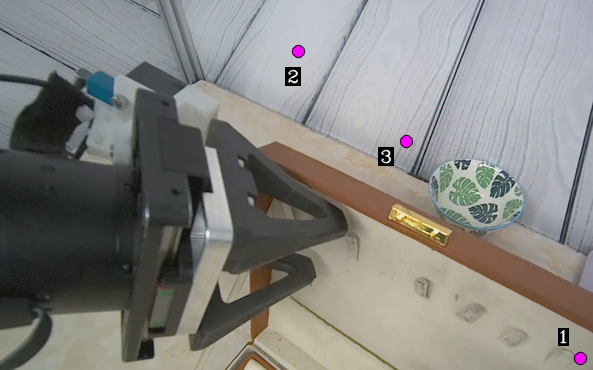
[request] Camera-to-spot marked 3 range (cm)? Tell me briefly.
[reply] Roughly 51.3 cm from the viewpoint.
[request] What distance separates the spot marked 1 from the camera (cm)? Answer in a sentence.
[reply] I'd say 13.4 cm.
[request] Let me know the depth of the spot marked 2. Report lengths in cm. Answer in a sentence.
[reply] It's 60.4 cm away.
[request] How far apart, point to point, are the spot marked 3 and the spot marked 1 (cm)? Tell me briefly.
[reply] About 40.4 cm apart.
